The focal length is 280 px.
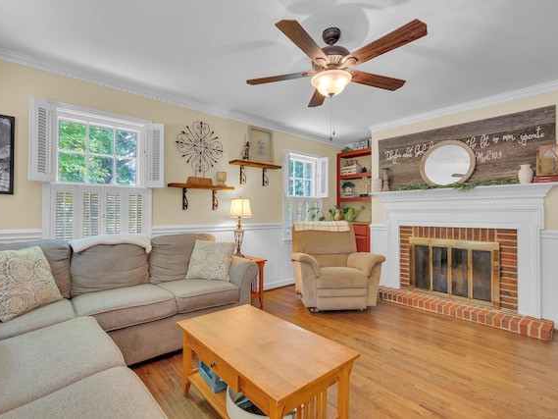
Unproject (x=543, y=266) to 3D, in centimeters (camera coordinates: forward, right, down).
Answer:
(297, 270, 58)

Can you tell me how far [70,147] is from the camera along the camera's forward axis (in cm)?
264

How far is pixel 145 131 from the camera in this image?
9.93 ft

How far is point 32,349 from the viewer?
4.45 ft

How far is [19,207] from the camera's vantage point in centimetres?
234

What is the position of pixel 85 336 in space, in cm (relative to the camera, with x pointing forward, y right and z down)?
(151, -107, 70)

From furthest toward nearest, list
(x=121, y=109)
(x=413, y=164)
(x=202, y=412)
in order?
(x=413, y=164), (x=121, y=109), (x=202, y=412)

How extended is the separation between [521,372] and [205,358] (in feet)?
7.41

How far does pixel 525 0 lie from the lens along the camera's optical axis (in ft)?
5.84

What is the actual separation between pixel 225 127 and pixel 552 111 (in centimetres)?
359

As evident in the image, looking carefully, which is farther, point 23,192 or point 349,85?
point 349,85

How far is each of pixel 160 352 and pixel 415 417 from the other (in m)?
1.80

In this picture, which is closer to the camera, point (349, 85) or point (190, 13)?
point (190, 13)

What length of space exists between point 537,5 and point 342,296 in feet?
9.25

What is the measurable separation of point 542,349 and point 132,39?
13.7ft

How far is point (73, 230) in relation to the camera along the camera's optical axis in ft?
8.53

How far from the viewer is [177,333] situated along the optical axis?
2.28 m

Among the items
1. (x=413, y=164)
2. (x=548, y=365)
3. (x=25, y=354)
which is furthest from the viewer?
(x=413, y=164)

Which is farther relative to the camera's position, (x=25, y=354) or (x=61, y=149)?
(x=61, y=149)

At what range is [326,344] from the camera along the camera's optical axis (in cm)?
153

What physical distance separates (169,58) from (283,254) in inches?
120

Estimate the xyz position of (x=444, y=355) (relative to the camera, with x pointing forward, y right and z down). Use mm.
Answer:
(2335, 1342, 1187)

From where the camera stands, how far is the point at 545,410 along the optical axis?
171cm
